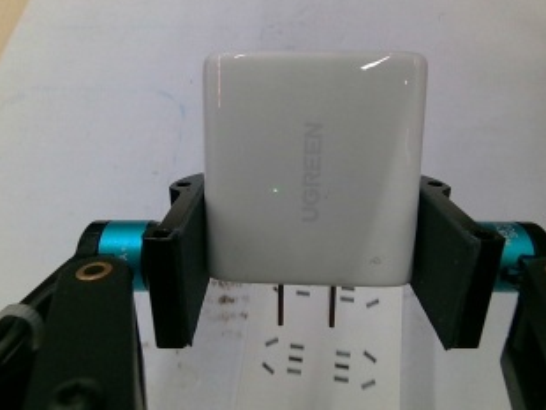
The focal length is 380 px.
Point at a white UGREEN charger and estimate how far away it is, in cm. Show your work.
Position in the image: (314, 115)
Edge pixels: (315, 53), (315, 284)
Size in pixels = 284 − 53 = 231 px
Real size ≈ 5.6 cm
Depth = focal length × real size / size in pixels = 380 × 5.6 / 231 = 9.2 cm
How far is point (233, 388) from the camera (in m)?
0.232
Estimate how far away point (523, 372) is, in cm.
7.1
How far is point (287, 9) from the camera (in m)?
0.360
